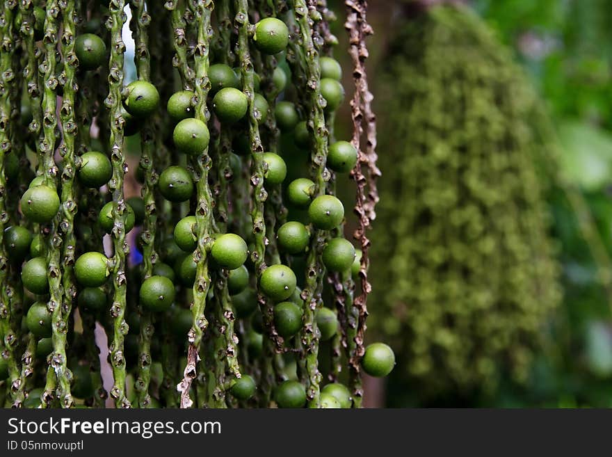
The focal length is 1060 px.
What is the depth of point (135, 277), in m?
0.474
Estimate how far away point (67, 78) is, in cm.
44.1
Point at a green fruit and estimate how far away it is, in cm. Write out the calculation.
Position in the image: (40, 204)
Edges: (21, 210), (59, 197)
Apparent size = sqrt((59 - 21)^2 + (210 - 197)^2) = 40 px
Physical size: about 1.6 cm
Distance from the camera = focal length * physical size / apparent size = 1060 * 1.6 / 40 = 42.4 cm
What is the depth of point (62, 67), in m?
0.451
